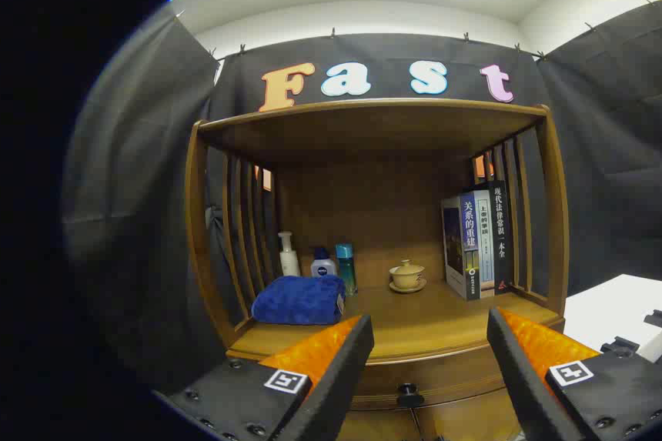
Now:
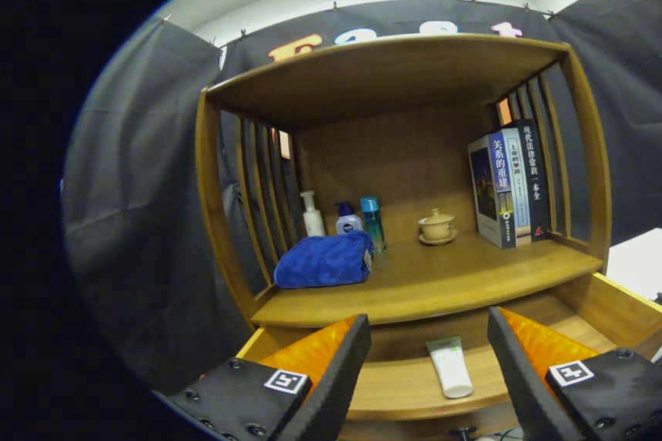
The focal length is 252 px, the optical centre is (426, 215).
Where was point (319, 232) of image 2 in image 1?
[295, 272]
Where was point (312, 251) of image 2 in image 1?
[288, 291]
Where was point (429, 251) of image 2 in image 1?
[398, 298]
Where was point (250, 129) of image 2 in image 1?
[236, 166]
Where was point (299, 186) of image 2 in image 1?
[277, 225]
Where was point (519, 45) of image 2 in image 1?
[497, 112]
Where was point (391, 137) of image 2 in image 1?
[369, 185]
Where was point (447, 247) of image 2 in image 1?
[416, 295]
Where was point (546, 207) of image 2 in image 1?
[510, 264]
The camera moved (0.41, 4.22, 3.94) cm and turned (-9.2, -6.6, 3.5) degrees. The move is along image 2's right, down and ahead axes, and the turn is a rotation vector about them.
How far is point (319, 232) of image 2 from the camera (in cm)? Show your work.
In image 1: (295, 272)
Lens distortion: too large to triangulate
Depth ~ 61.1 cm
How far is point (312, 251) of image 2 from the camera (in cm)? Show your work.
In image 1: (288, 291)
Lens distortion: too large to triangulate
Depth ~ 46.2 cm
